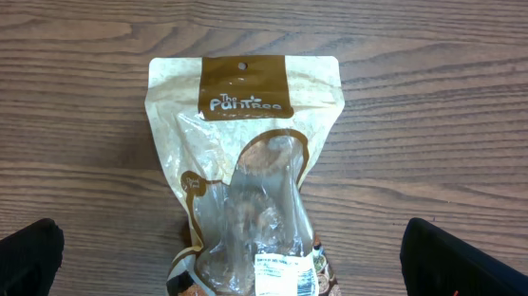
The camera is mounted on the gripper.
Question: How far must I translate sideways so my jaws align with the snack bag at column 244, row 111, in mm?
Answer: 15 millimeters to the right

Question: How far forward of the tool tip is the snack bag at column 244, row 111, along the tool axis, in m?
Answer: roughly 0.139 meters

